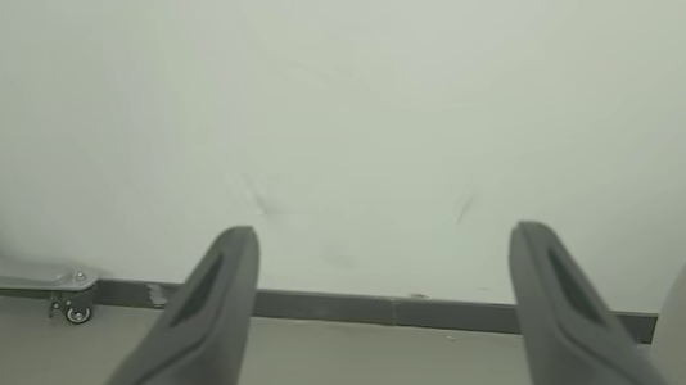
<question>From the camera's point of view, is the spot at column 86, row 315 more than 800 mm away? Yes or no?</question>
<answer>Yes</answer>
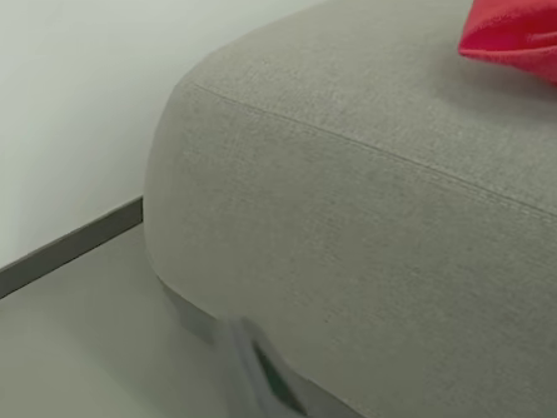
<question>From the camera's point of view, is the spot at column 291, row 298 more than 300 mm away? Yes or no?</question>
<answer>Yes</answer>
